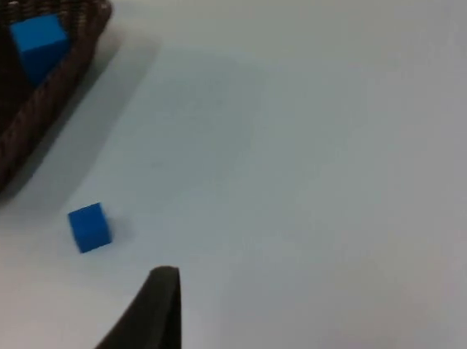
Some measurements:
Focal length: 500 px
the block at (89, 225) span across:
2.9cm
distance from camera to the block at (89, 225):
42.5cm
